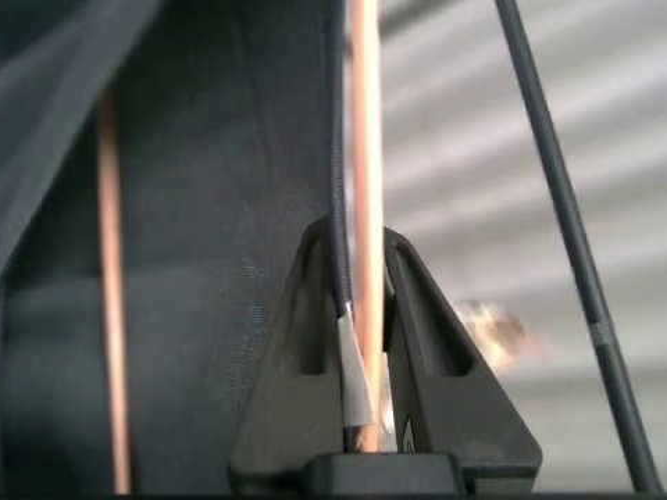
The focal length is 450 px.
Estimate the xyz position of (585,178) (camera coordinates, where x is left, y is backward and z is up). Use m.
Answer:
(-0.580, -1.043, 0.165)

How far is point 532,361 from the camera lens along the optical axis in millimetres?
1033

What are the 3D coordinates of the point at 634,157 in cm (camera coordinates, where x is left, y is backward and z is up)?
(-66.1, -99.7, 20.3)

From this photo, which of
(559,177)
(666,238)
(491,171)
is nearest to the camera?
(559,177)

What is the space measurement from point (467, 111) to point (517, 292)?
52.3 centimetres

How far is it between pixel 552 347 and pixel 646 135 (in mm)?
511

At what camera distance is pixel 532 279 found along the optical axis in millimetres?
1079

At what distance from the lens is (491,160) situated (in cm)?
119.1

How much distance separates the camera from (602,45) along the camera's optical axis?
107.3cm

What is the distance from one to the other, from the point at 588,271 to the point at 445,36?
38.66 inches

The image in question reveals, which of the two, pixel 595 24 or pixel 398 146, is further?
pixel 398 146

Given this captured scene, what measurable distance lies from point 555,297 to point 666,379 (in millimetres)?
254

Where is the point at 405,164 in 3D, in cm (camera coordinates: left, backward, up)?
(-21.4, -135.2, 25.7)

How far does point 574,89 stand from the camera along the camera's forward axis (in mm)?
1091

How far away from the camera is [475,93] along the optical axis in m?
1.257

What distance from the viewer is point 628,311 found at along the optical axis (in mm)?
951

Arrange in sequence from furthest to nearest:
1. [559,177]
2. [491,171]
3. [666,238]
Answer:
[491,171] > [666,238] > [559,177]

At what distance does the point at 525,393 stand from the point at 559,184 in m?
0.598

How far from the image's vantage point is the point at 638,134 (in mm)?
1002

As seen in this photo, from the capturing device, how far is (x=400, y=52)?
1.408 meters

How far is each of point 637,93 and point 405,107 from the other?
23.40 inches

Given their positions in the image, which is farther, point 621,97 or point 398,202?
point 398,202

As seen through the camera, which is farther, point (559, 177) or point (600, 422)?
point (600, 422)
